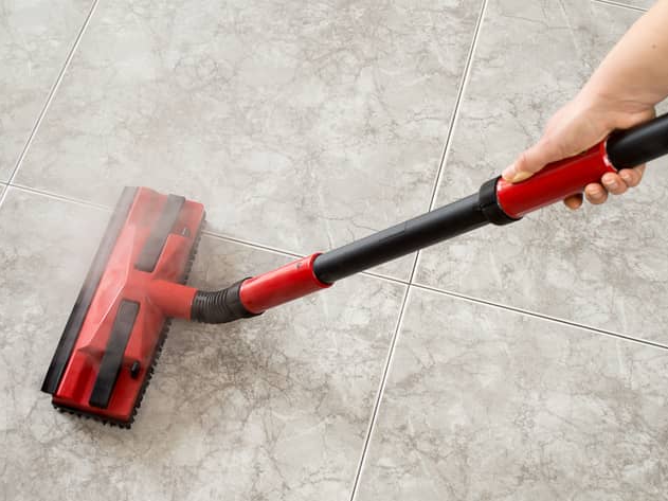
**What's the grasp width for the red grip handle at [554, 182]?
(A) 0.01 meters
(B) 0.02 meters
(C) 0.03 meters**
C

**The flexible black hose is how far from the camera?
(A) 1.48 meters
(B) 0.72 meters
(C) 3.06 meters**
A

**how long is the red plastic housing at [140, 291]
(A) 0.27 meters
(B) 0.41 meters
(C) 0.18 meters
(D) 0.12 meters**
A

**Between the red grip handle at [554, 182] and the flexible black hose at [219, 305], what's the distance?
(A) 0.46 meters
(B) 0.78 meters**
A

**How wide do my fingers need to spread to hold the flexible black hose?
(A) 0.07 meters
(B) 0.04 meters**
B

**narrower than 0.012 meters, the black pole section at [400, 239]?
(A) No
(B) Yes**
A

